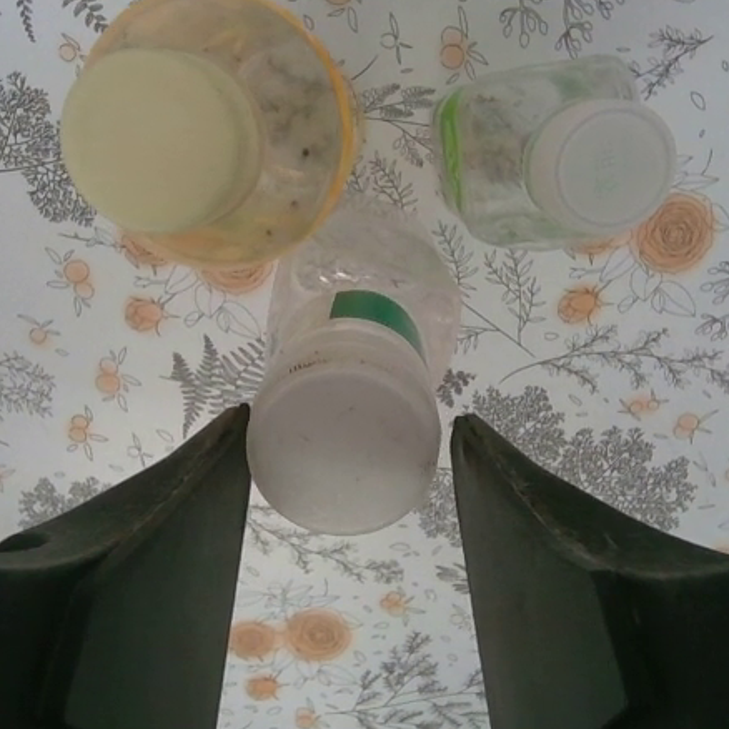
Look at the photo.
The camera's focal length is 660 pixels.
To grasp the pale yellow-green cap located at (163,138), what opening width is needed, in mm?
I'd put it at 31 millimeters.

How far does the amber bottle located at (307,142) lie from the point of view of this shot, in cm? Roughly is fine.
14 centimeters from the camera.

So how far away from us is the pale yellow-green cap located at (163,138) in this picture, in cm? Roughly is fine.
About 10 centimeters from the camera.

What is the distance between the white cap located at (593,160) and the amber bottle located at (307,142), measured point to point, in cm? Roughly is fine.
That's roughly 7 centimeters.

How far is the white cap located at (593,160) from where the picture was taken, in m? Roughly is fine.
Somewhere near 0.15 meters.

